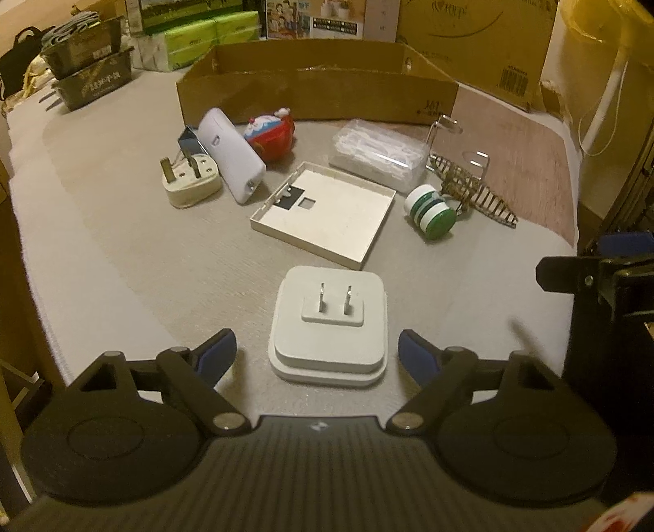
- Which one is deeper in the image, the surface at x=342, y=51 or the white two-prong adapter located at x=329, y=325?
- the surface at x=342, y=51
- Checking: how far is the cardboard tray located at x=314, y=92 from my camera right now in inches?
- 12.0 inches
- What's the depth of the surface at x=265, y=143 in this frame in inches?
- 9.9 inches
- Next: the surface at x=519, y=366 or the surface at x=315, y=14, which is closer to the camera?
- the surface at x=519, y=366
